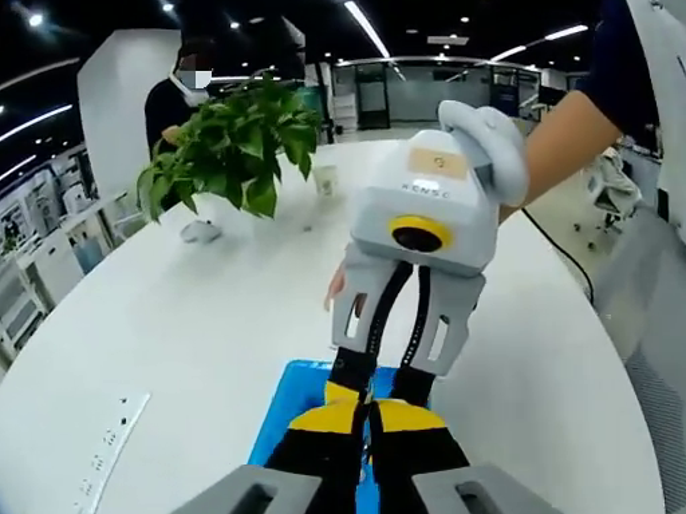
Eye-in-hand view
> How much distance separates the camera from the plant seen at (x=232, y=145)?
41.7 centimetres
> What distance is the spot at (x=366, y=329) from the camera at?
15.9 centimetres
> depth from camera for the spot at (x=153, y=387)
27.2 centimetres
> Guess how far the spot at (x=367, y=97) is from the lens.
561.1 centimetres
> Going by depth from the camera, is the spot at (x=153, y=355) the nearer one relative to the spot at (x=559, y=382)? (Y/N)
N
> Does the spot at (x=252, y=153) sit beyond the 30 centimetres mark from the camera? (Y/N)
Y
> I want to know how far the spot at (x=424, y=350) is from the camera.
14.5 centimetres
